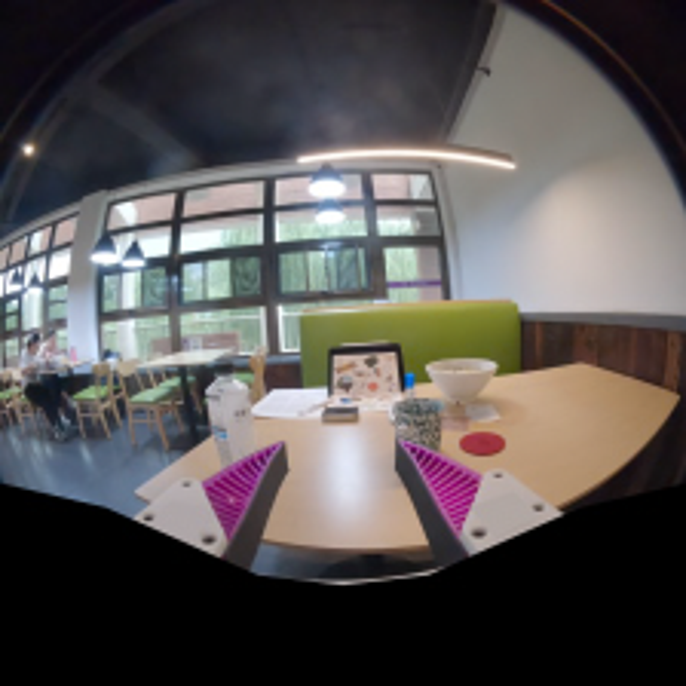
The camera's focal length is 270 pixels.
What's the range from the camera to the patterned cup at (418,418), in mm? 403
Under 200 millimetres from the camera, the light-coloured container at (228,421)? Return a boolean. false
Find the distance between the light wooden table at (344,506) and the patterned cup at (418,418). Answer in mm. 182
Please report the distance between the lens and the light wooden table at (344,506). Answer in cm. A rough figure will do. 30
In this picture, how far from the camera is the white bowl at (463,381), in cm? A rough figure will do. 62
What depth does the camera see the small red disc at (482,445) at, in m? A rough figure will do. 0.42
